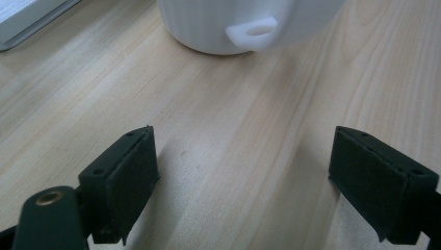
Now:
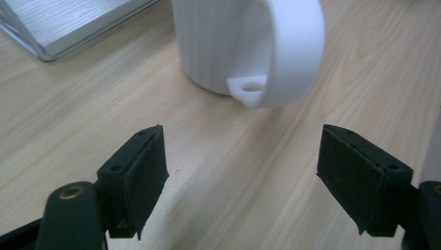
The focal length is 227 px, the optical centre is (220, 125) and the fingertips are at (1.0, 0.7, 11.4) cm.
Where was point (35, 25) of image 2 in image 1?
out of view
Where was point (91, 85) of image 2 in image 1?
[59, 71]
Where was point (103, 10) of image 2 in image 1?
out of view
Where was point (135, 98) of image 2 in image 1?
[117, 76]
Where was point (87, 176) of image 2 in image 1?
[68, 179]
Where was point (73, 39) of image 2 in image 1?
[27, 19]
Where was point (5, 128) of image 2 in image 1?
out of view
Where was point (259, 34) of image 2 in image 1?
out of view
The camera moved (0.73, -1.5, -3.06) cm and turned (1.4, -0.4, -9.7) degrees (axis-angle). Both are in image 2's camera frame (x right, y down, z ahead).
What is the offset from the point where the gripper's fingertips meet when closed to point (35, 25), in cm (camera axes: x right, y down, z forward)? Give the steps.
In image 1: out of view, so can't triangulate
Depth ≈ 16.8 cm
Right of the camera ≈ -13.9 cm
Down from the camera ≈ -7.5 cm
From the fingertips = (right, down, depth) - fingertips = (-13.9, -7.5, 16.8) - (1.0, 0.7, 11.4) = (-14.9, -8.2, 5.4) cm
If I closed now, would that point be between the fingertips? no
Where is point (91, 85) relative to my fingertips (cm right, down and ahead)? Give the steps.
In image 1: (59, 71)
Lens distortion: small
Corrected for the turn = (59, 71) rotated by (-1.4, 0.4, 9.7) degrees = (73, 51)
Shift in y = 51 - 85 = -34 px
Pixels from centre = 51 - 125 = -74 px
Depth = (focal length · move down - pixels from centre · move ahead) / shift = (227 · (-1.5) - (-74) · (-3.06)) / (-34) = (-340.5 - 226.44) / (-34) = -566.94 / (-34) = 16.7 cm
Right of the camera ≈ -9.7 cm
Down from the camera ≈ -2.9 cm
From the fingertips = (right, down, depth) - fingertips = (-9.7, -2.9, 16.7) - (1.0, 0.7, 11.4) = (-10.7, -3.6, 5.3) cm
If I closed now, would that point be between the fingertips? no
